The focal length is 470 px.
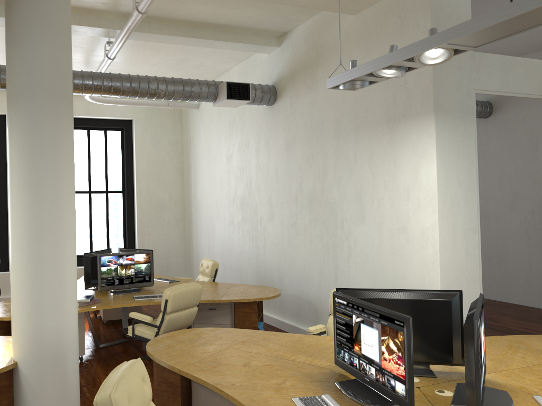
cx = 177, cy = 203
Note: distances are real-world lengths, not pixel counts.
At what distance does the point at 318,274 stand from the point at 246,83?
2864 mm

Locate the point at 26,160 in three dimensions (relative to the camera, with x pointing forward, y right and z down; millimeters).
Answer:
(3574, -1150, -324)

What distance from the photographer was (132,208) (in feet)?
35.5

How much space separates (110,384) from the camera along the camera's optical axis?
239 cm

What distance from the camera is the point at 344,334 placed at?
3.08m

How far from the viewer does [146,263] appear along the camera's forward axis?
21.8ft

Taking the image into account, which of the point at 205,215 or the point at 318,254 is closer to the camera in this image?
the point at 318,254

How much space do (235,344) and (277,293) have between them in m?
2.41

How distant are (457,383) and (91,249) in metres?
8.51

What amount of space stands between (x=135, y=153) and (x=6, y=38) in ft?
23.0

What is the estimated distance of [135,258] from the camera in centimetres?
658

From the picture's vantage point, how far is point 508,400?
2.66 m

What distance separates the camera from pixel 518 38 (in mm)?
7410

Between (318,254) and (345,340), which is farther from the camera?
(318,254)

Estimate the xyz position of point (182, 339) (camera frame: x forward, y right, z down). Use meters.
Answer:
(4.11, 0.05, 1.20)

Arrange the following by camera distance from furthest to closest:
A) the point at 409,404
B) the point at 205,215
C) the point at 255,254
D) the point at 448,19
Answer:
the point at 205,215, the point at 255,254, the point at 448,19, the point at 409,404

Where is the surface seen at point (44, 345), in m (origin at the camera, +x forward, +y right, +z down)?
(3.56, -1.01, 1.08)

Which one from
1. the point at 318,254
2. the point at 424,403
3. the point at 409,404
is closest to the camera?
the point at 409,404

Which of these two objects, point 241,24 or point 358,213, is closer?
point 358,213

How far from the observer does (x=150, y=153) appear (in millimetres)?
10804

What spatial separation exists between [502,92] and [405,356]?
12.6 ft

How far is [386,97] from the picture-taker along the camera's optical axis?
16.9 ft

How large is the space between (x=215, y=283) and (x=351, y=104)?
3.19 m
